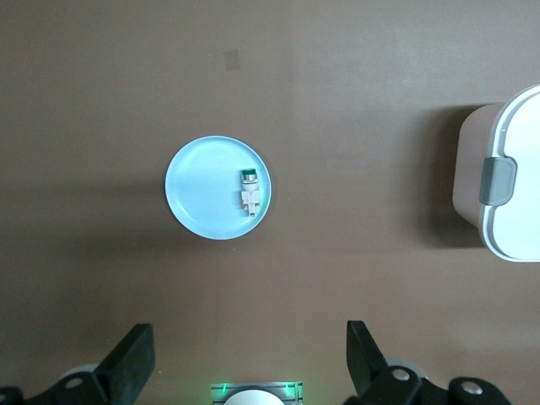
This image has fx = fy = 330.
Operator: Tell me which of the box near (x=507, y=181) and the component near (x=249, y=192) is more distant from the lens.
Robot: component
Operator: Quick one: depth of the spot at pixel (x=103, y=311)? Measure in centimetres. Number only.
Robot: 65.3
Operator: How far does the camera sit from the spot at pixel (x=321, y=374)? Measure in centimetres. Number only.
Robot: 68.6
Operator: What is the depth value of the spot at pixel (x=114, y=107)? Measure in centimetres. Number only.
Robot: 55.2
